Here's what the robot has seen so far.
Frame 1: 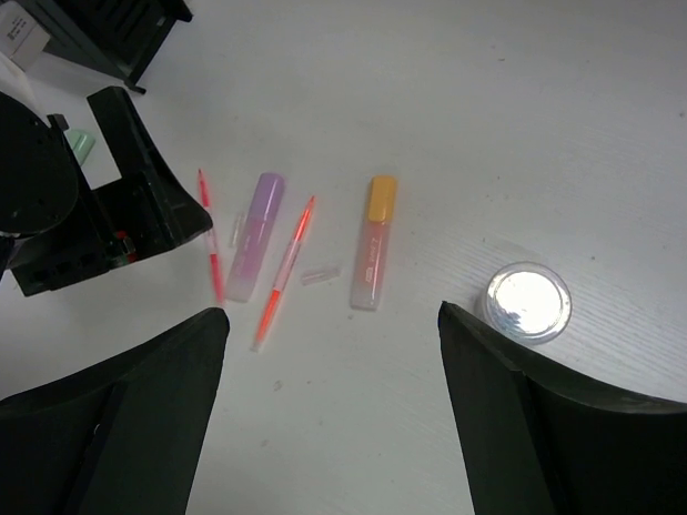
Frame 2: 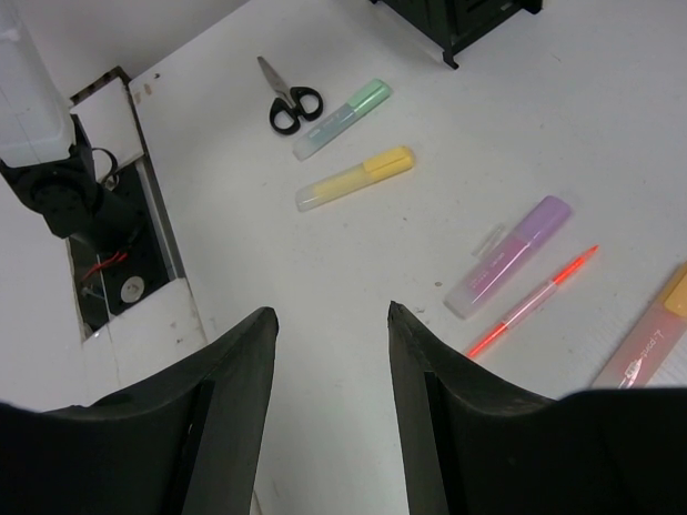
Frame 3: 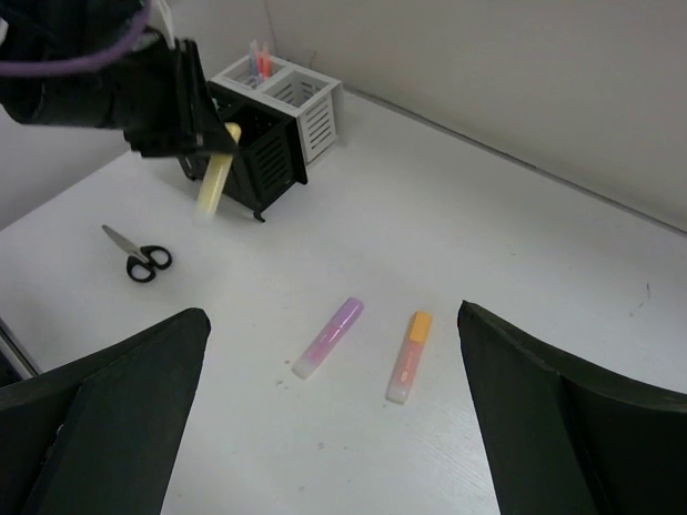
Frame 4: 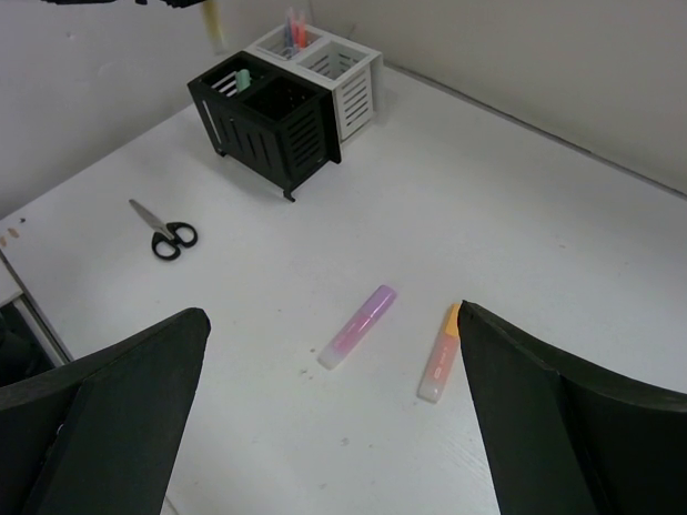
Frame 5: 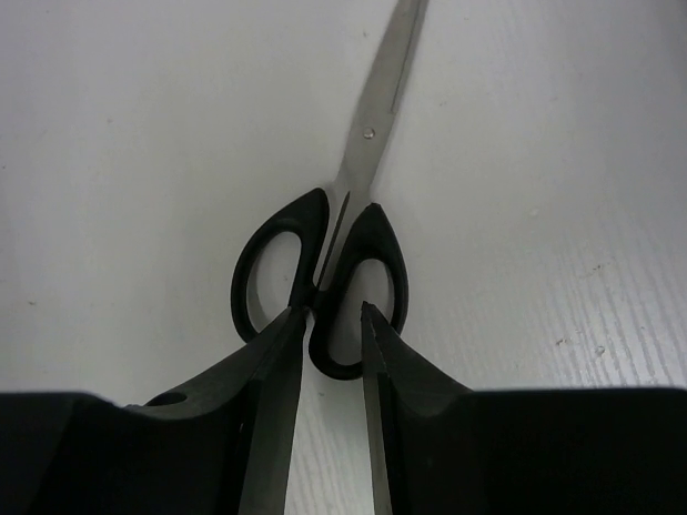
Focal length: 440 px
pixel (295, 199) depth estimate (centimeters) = 16.2
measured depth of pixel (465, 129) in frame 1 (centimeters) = 39.9
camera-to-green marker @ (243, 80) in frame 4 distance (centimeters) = 66.0
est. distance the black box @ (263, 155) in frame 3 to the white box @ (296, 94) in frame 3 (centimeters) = 16.8
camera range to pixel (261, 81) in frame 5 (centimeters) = 17.2
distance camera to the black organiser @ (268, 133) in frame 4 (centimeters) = 55.7
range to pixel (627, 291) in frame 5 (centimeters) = 13.8
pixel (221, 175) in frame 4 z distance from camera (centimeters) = 69.6
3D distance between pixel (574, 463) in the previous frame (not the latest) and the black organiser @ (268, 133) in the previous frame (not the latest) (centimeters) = 53.8
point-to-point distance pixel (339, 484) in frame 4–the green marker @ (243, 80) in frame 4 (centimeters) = 56.2
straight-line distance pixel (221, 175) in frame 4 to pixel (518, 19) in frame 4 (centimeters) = 49.8
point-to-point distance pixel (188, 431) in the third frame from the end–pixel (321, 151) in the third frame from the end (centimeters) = 46.9
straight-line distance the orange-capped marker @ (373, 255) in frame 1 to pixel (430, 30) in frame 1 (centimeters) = 24.3
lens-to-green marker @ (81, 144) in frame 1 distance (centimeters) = 45.5
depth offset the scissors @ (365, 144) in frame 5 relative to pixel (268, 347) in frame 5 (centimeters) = 5.6
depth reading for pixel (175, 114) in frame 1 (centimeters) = 45.9
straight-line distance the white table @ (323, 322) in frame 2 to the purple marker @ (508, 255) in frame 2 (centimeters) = 16.0
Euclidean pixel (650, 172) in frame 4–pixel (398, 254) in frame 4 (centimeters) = 38.7
